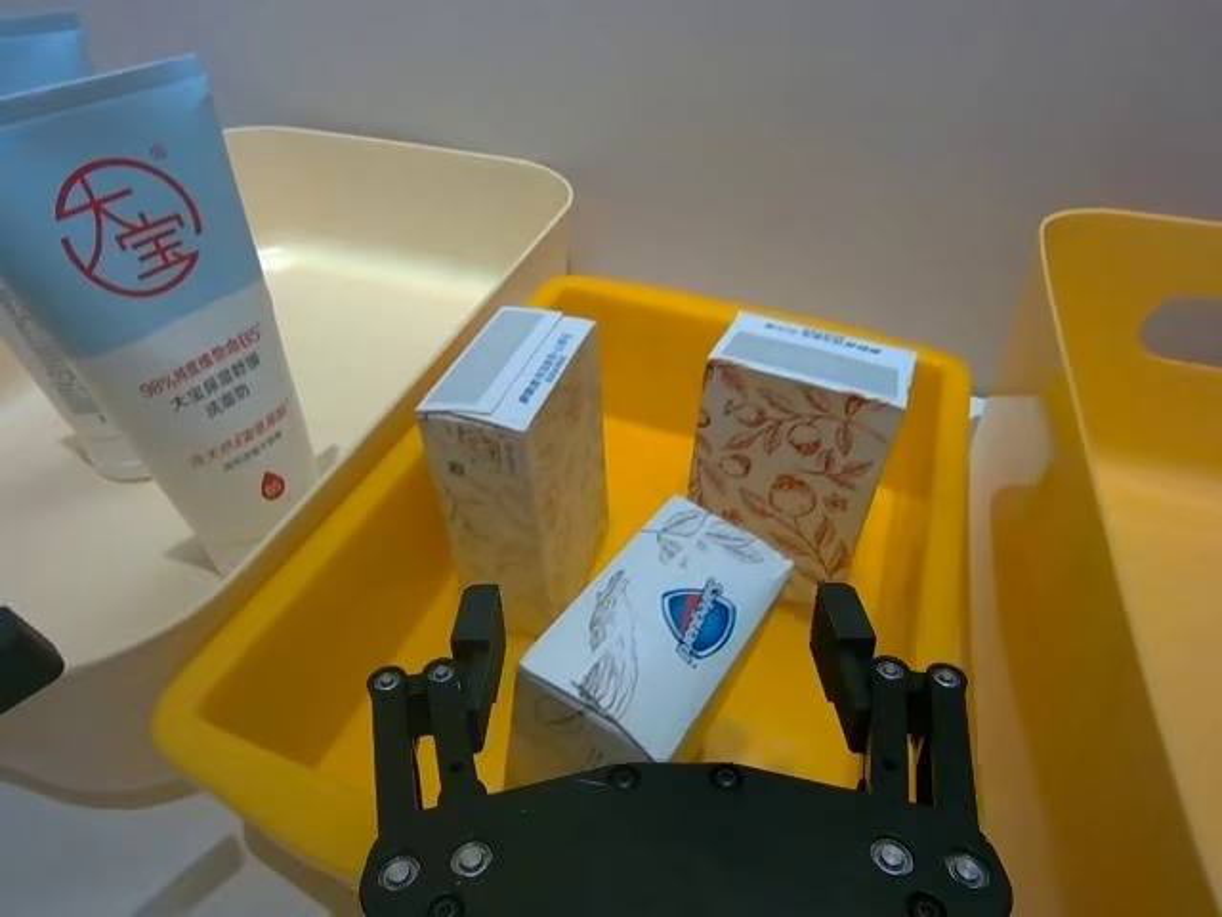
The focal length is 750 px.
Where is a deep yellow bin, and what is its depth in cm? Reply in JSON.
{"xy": [264, 717], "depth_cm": 19.9}
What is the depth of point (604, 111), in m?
0.383
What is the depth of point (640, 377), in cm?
34.2
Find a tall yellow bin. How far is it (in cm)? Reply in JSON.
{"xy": [1051, 682], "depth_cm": 17.9}
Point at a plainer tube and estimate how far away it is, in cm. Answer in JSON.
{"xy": [128, 256], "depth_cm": 21.3}
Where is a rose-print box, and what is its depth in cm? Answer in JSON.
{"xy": [804, 402], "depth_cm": 23.0}
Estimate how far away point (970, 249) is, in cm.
35.6
